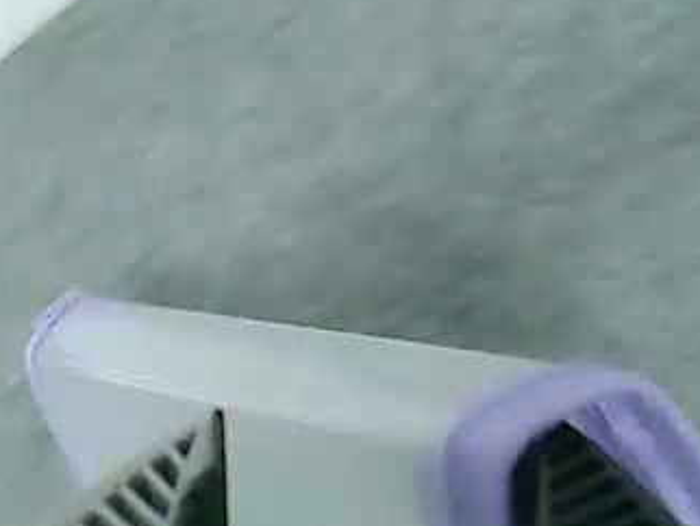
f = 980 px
1. Where along the depth axis is the spot at pixel 531,42, counting from the camera? Say it as you would aloud.
Forty centimetres.
2. How far off is the spot at pixel 559,316 from whoever took this picture? Say it as you would aloud.
Thirty-four centimetres.
3. Judging by depth only, is the spot at pixel 153,81 nearer to the viewer than the spot at pixel 3,470?
No.
4. Let me know the depth of the spot at pixel 640,3. Say it as you would aloud.
Forty centimetres.
